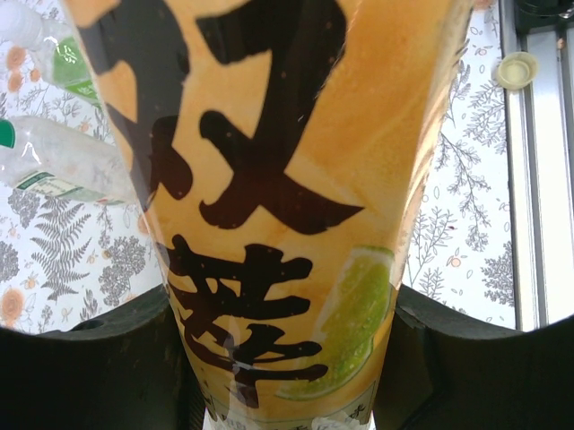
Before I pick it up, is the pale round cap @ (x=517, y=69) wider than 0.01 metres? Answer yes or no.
Yes
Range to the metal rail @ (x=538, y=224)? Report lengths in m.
0.29
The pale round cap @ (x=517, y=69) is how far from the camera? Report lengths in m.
0.31
